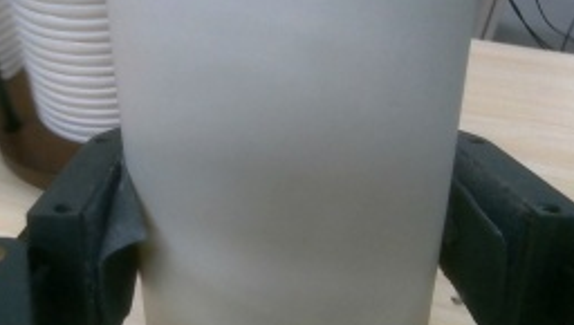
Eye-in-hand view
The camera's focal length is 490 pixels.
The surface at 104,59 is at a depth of 17.9 cm.
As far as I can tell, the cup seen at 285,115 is 5.3 cm from the camera.
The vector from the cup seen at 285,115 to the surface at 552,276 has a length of 4.1 cm.
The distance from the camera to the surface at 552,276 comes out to 6.6 cm.
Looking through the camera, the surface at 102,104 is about 19.1 cm away.
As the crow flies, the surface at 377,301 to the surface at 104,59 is 14.9 cm.
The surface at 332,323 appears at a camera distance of 6.7 cm.
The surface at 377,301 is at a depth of 6.8 cm.
